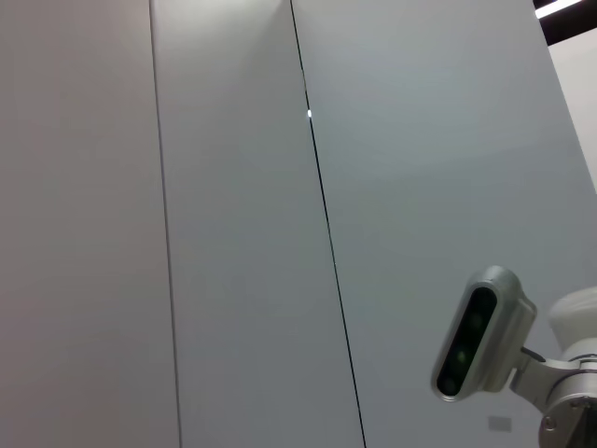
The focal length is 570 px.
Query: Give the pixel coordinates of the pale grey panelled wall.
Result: [233, 224]
